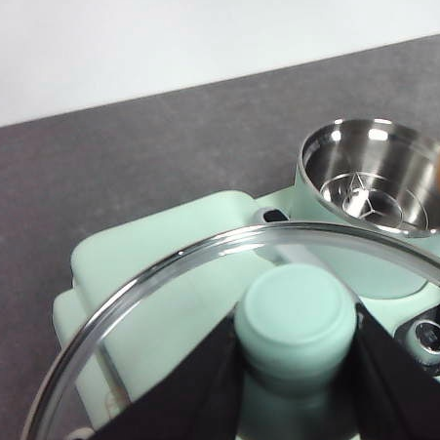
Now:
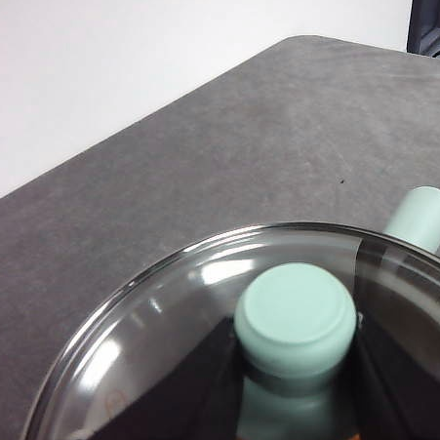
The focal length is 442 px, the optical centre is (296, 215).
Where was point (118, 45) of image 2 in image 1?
[328, 6]
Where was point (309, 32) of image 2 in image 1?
out of view
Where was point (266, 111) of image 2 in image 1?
[404, 81]
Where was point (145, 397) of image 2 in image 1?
on the gripper
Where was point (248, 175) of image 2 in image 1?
[378, 116]
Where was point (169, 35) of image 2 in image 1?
[360, 8]
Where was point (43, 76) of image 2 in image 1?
[281, 13]
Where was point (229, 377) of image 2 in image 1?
on the gripper
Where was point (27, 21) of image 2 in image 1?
out of view
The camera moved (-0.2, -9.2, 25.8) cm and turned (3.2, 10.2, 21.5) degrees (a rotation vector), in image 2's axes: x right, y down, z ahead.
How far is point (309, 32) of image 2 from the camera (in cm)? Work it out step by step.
In image 1: out of view, so can't triangulate
Estimated depth ~ 85.7 cm
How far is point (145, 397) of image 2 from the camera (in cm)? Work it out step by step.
In image 1: it moves with the camera, so can't triangulate
Estimated depth ~ 7.9 cm
